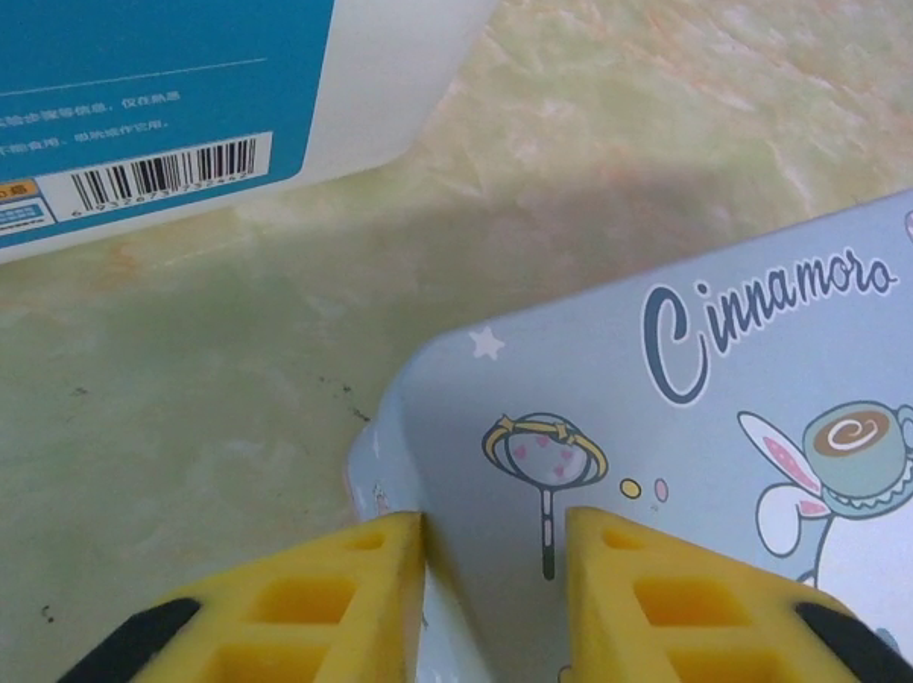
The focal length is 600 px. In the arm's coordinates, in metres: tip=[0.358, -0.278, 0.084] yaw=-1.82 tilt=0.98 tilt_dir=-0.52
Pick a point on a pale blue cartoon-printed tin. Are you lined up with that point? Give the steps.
Pale blue cartoon-printed tin: at (760, 398)
Going straight down, the gripper lands at: (491, 504)
Offset right in the image ≈ 0.054 m
Offset up in the image ≈ 0.023 m
Image right, in the arm's axes = (cos(yaw), sin(yaw)) = (cos(-1.82), sin(-1.82)) = (-0.247, -0.969)
Image up, in the arm's axes = (-sin(yaw), cos(yaw)) = (0.969, -0.247)
Move = offset right × image right + offset up × image up = 0.054 × (-0.247, -0.969) + 0.023 × (0.969, -0.247) = (0.009, -0.058) m
Goal = tip + move = (0.358, -0.278) + (0.009, -0.058) = (0.367, -0.336) m
Distance to move = √(0.009² + (-0.058)²) = 0.059 m
Lined up (within 0.02 m)? 0.059 ≥ 0.02, so no
